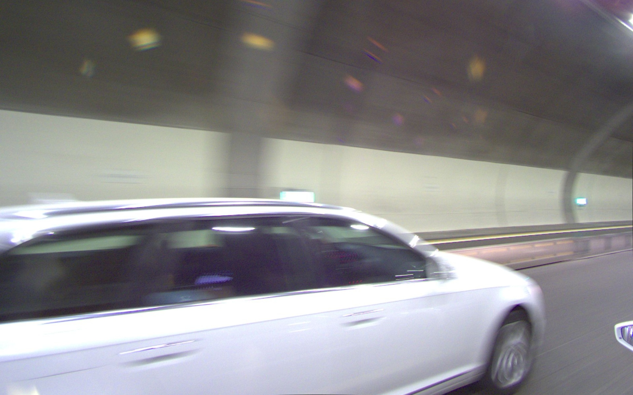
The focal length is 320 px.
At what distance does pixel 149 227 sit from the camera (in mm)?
1524

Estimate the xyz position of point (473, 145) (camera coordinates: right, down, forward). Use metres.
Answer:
(6.70, -2.26, 14.02)

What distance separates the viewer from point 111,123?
24.7ft

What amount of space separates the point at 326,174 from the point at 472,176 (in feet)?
25.8

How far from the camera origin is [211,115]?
8.52 m

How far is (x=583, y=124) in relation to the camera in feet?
55.3

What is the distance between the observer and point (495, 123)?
13798 mm

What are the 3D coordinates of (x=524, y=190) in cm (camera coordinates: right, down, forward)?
(1086, -48, 1712)

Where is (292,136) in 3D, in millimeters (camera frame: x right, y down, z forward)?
(-811, -1855, 9815)

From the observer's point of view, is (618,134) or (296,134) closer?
(296,134)

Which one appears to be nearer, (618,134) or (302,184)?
(302,184)

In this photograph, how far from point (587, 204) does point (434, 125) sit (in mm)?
16107

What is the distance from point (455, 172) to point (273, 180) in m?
8.50

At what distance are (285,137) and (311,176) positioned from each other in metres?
1.50

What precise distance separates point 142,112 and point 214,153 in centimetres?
192

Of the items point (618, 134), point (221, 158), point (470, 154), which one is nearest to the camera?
point (221, 158)

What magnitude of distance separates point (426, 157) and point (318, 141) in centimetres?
506

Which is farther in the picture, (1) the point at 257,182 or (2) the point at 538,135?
(2) the point at 538,135

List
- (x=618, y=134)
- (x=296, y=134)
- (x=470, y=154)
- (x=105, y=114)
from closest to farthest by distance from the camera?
(x=105, y=114) → (x=296, y=134) → (x=470, y=154) → (x=618, y=134)

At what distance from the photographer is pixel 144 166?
806 centimetres

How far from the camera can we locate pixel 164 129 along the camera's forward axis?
809 centimetres

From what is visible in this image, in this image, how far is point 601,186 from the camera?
2198 cm

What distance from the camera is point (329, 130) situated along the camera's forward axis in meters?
10.3
